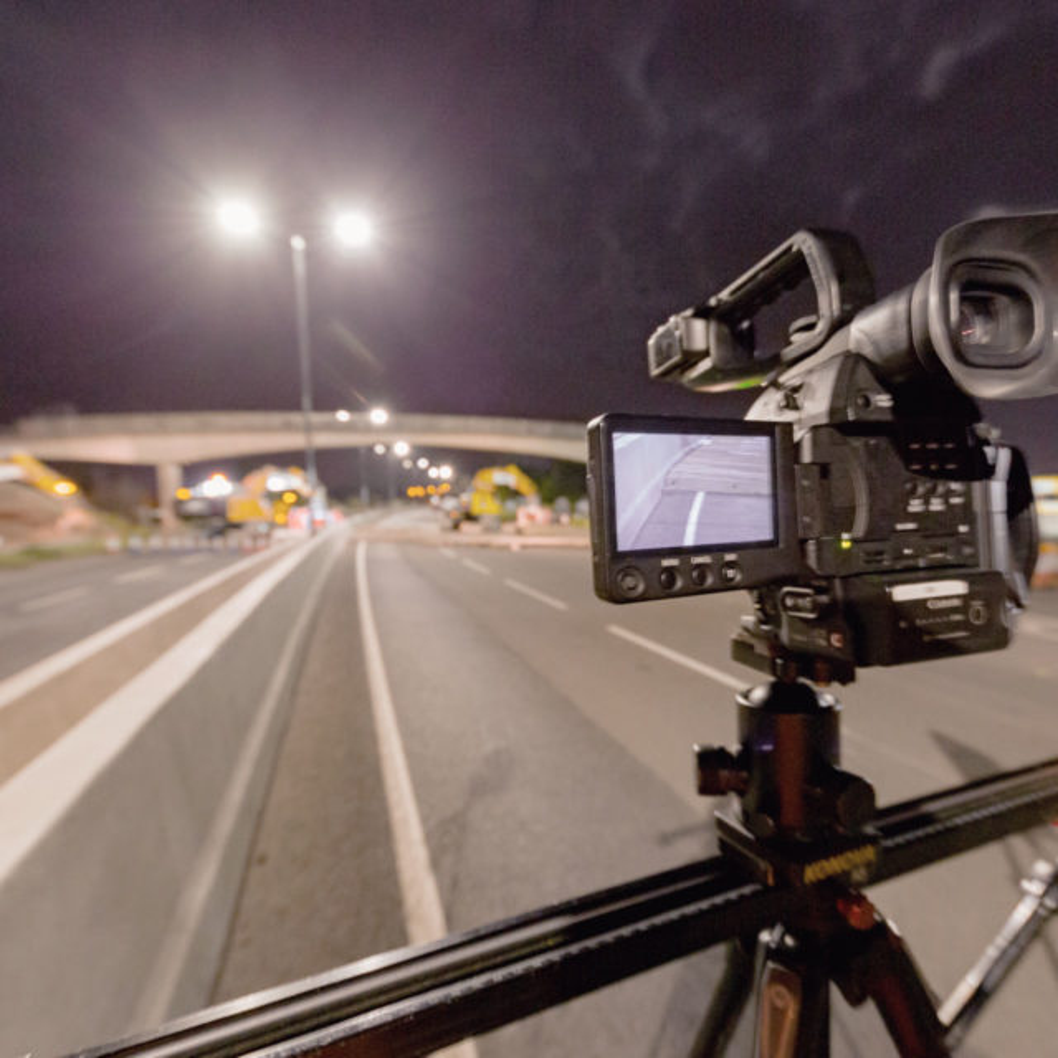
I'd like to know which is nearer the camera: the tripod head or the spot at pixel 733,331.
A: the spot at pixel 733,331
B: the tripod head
B
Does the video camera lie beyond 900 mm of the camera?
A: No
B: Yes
A
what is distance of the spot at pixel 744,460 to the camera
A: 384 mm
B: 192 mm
A
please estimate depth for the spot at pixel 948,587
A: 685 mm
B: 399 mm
B
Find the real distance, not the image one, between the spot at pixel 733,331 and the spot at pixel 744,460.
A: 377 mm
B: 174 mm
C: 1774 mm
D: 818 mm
B
